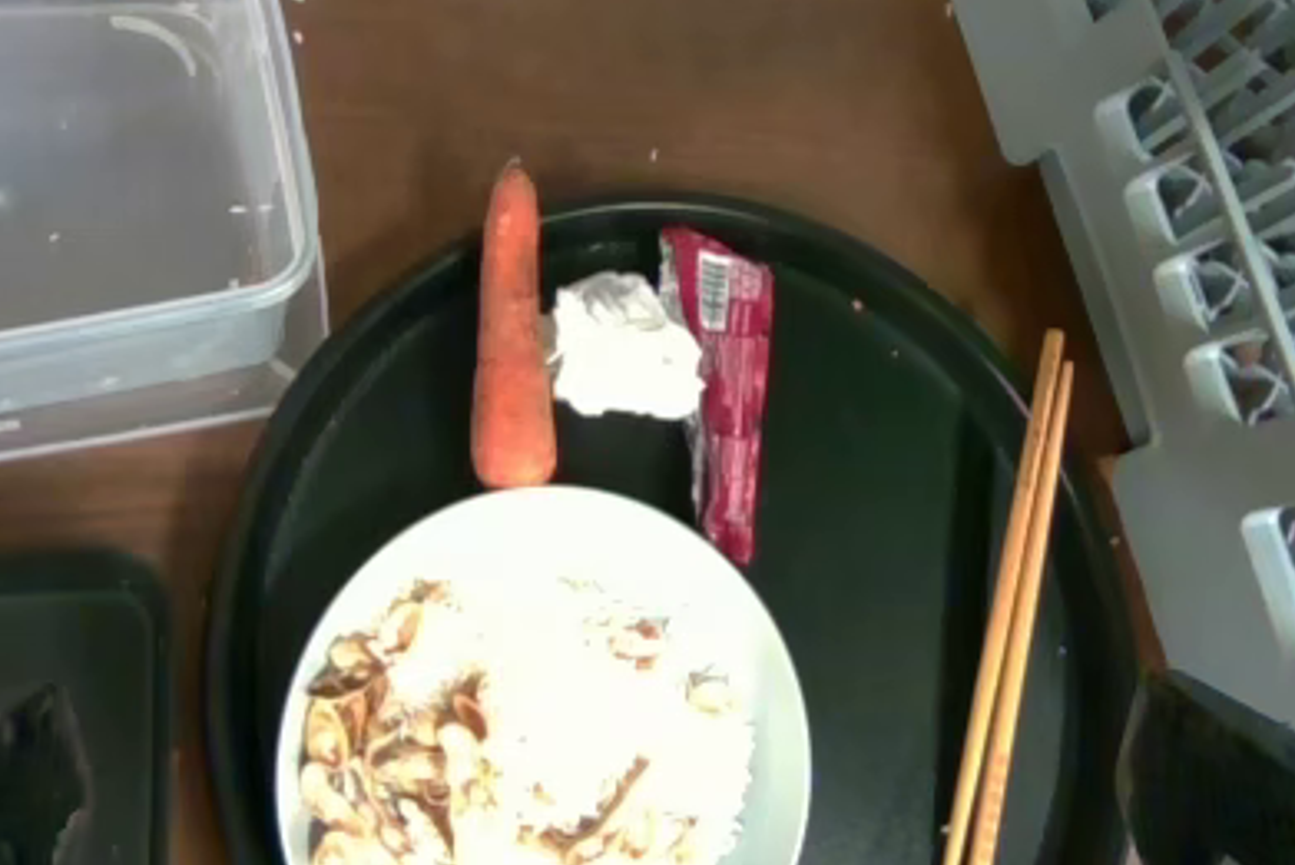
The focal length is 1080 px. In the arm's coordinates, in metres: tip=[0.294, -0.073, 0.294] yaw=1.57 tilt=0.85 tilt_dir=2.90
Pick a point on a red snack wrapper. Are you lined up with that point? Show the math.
Red snack wrapper: at (717, 286)
Spot straight below the gripper: (371, 756)
Offset right in the image ≈ 0.127 m
Offset up in the image ≈ 0.187 m
Image right, in the arm's axes = (cos(yaw), sin(yaw)) = (cos(1.57), sin(1.57)) = (0.001, 1.000)
Image up, in the arm's axes = (-sin(yaw), cos(yaw)) = (-1.000, 0.001)
Move = offset right × image right + offset up × image up = 0.127 × (0.001, 1.000) + 0.187 × (-1.000, 0.001) = (-0.187, 0.127) m
Goal = tip + move = (0.294, -0.073) + (-0.187, 0.127) = (0.107, 0.054) m
Length of the move = √((-0.187)² + 0.127²) = 0.226 m
Lined up (within 0.02 m)? 0.226 ≥ 0.02, so no
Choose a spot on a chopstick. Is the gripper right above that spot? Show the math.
Chopstick: at (995, 704)
Spot straight below the gripper: (371, 756)
Offset right in the image ≈ 0.242 m
Offset up in the image ≈ 0.021 m
Image right, in the arm's axes = (cos(yaw), sin(yaw)) = (cos(1.57), sin(1.57)) = (0.001, 1.000)
Image up, in the arm's axes = (-sin(yaw), cos(yaw)) = (-1.000, 0.001)
Move = offset right × image right + offset up × image up = 0.242 × (0.001, 1.000) + 0.021 × (-1.000, 0.001) = (-0.021, 0.242) m
Goal = tip + move = (0.294, -0.073) + (-0.021, 0.242) = (0.273, 0.169) m
Length of the move = √((-0.021)² + 0.242²) = 0.243 m
Lined up (within 0.02 m)? 0.243 ≥ 0.02, so no
